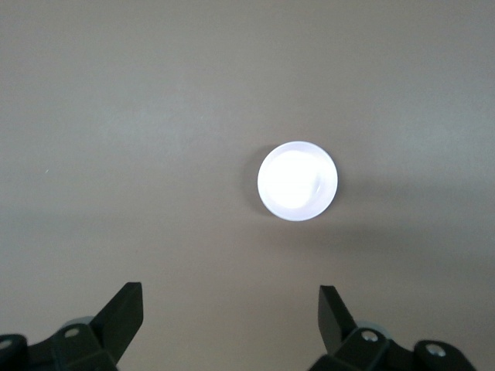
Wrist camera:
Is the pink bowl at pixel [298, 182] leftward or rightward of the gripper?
Right.
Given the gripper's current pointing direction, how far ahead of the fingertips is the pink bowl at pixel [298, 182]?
328 millimetres.
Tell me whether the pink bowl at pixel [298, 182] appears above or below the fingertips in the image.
Above.
